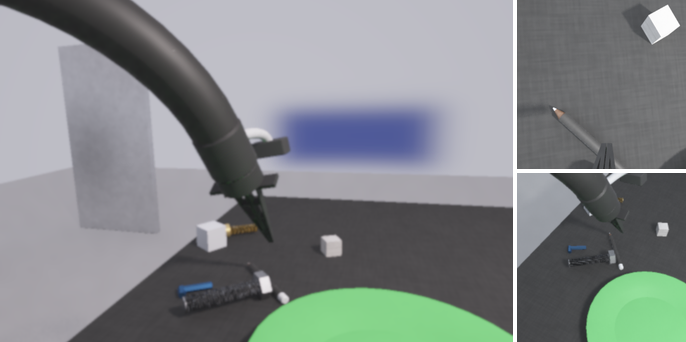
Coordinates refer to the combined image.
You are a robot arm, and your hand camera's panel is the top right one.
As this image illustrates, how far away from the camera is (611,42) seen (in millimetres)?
175

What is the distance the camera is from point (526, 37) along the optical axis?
0.17 meters

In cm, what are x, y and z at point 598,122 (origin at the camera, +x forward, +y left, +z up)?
(16.8, 0.2, -4.1)

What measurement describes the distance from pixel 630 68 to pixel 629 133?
0.242 ft

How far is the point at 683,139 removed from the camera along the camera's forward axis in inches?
6.78

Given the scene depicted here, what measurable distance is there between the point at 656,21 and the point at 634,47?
37 millimetres

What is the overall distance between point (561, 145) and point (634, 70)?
0.11 m

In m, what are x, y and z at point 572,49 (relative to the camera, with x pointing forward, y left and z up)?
(0.172, 0.030, 0.038)

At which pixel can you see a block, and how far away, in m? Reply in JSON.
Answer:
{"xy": [659, 24], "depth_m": 0.153}

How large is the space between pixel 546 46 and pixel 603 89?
0.247 feet

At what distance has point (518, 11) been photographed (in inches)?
6.73

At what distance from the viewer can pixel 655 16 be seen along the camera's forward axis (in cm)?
15.3

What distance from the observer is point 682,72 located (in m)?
0.18

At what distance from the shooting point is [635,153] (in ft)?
0.55

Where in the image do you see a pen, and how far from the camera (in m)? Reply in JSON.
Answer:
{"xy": [582, 135], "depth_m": 0.157}

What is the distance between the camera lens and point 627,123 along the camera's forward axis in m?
0.17
